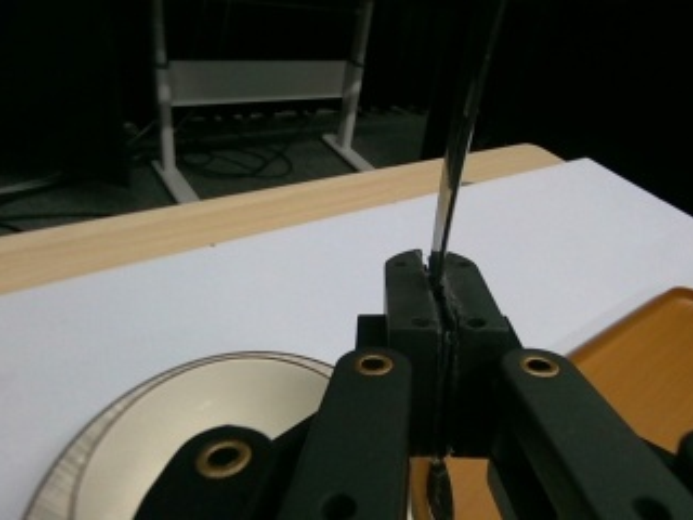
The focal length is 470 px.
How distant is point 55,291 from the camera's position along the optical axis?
1.121ft

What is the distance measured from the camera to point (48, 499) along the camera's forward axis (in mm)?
210

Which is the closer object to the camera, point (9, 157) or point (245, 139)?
point (9, 157)

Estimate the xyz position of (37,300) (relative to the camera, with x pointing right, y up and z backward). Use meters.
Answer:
(-0.207, -0.027, -0.333)

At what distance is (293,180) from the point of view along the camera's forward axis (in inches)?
71.00

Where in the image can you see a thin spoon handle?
(462,152)

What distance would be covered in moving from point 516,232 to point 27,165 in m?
1.392

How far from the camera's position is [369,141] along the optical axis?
86.58 inches

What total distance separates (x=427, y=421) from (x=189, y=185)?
1.702 m

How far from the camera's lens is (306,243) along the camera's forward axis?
42.8cm

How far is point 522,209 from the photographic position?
546 millimetres

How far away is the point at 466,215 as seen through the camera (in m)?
0.513

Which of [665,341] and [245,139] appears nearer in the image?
[665,341]

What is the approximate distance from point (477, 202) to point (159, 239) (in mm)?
340

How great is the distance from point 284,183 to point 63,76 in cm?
74.4

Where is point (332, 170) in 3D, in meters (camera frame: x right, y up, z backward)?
(-0.053, 0.363, -1.915)

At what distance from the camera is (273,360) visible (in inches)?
8.94

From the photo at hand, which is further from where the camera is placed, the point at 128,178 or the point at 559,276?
the point at 128,178
